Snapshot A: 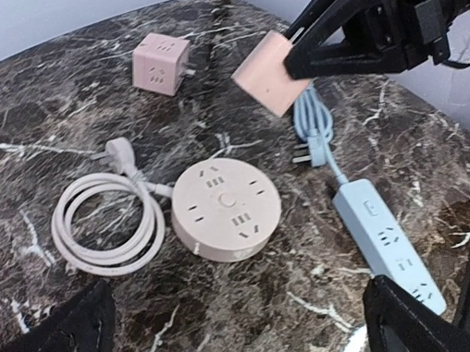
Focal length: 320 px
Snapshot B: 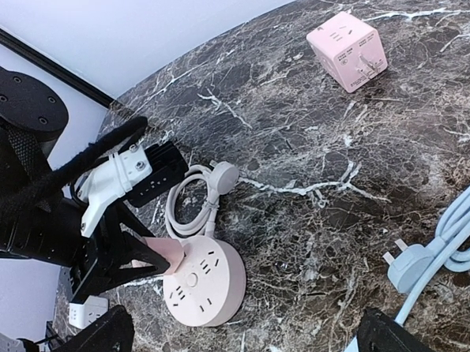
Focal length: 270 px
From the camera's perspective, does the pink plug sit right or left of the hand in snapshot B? right
